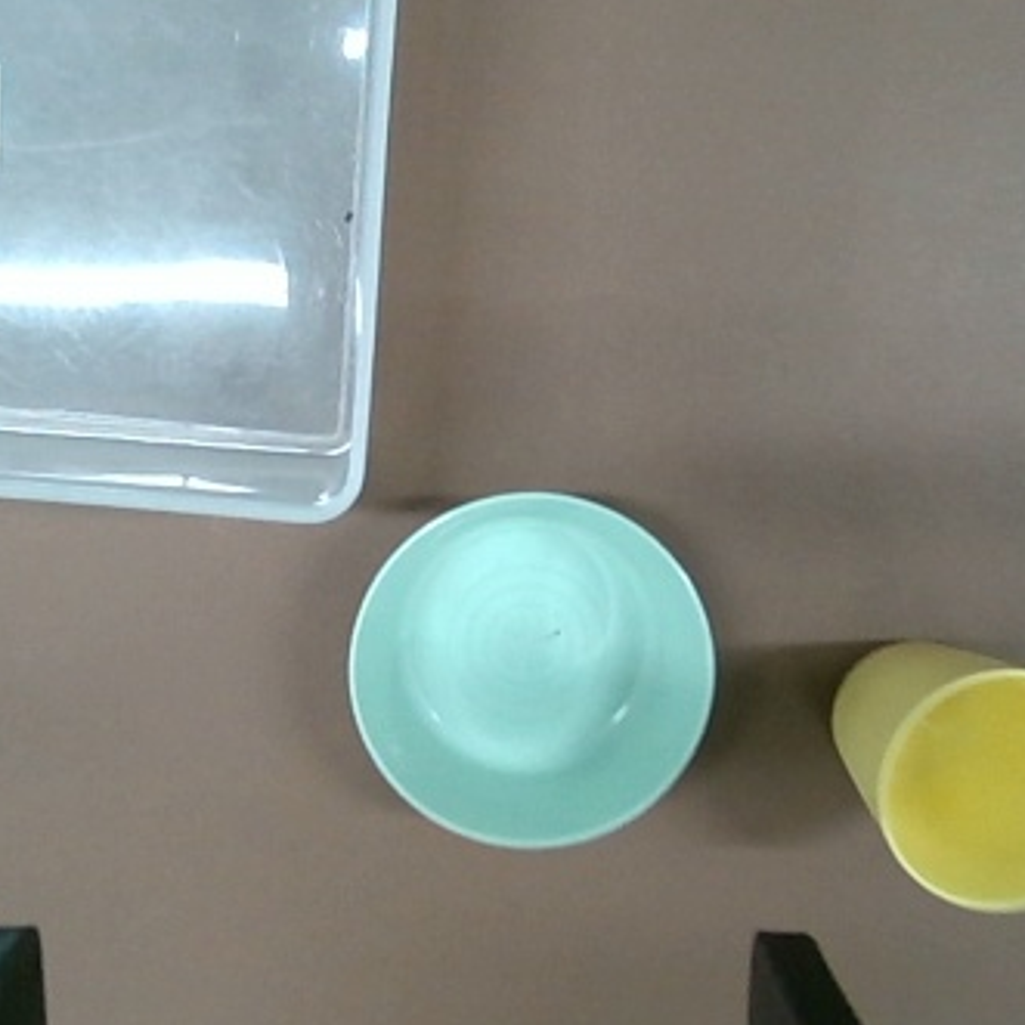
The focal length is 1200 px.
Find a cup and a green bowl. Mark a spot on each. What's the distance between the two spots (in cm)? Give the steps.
Cup: at (995, 769), depth ≈ 42.0 cm
Green bowl: at (534, 651), depth ≈ 43.7 cm
Gap in the image plane ≈ 16.6 cm
Depth gap = 43.7 - 42.0 = 1.7 cm
Distance = sqrt(gap in the image plane^2 + depth gap^2) = sqrt(16.6^2 + 1.7^2) = 16.7 cm
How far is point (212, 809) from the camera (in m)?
0.444
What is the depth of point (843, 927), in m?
0.452
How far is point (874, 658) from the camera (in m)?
0.427
